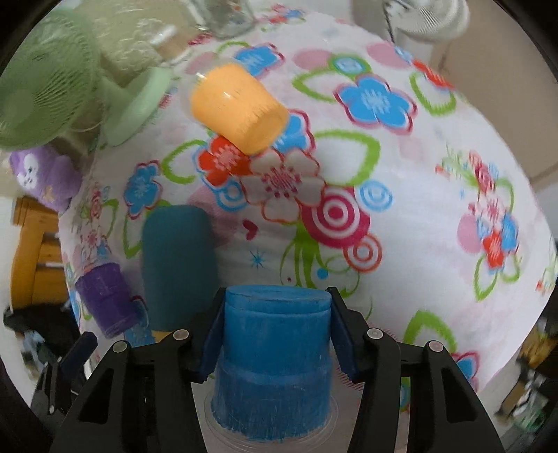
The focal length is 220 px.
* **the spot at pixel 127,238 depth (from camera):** 22.9cm.
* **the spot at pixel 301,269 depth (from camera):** 17.1cm.
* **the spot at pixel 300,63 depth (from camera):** 19.7cm.
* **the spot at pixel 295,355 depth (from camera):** 7.7cm.
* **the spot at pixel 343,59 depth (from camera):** 18.4cm.
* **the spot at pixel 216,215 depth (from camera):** 19.6cm.
